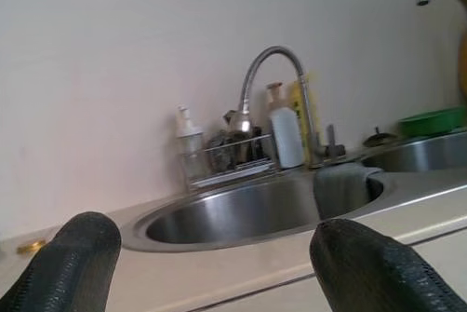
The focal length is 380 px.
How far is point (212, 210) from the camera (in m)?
0.774
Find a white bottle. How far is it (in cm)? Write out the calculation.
Pixel: (284, 117)
Edge pixels: (278, 83), (292, 167)
Span in the image = sqrt((292 - 278)**2 + (167 - 83)**2) = 85 px
Actual span ~ 18.8 cm
Distance from the camera = focal length * actual span / span in the image = 380 * 18.8 / 85 = 84.0 cm
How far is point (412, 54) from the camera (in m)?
0.914
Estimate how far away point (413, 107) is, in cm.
93.1
